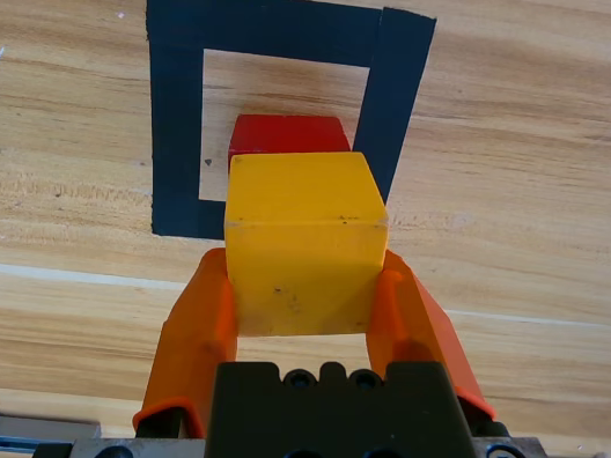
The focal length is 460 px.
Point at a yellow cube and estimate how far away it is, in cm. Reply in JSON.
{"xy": [306, 218], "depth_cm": 11.6}
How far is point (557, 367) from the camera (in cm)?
25.3
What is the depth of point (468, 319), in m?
0.234
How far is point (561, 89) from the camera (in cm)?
17.3
